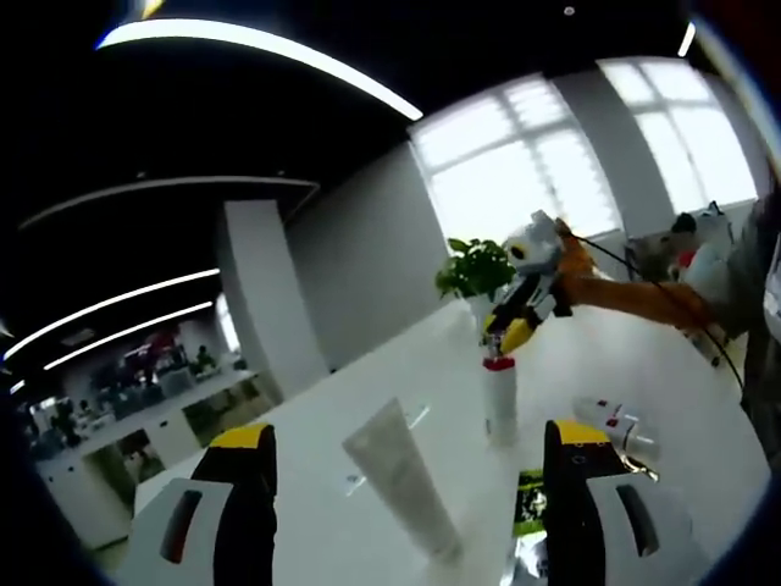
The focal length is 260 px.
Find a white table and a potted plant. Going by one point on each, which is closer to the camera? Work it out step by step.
White table: pixel (367, 402), depth ≈ 66.7 cm
Potted plant: pixel (476, 270), depth ≈ 99.4 cm
Compare the depths: 66.7 < 99.4
Closer to the camera: white table
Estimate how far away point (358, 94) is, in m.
1.86
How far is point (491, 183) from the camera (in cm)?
225.9
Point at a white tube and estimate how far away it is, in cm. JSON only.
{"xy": [402, 480], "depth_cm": 15.6}
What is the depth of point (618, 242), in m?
1.71
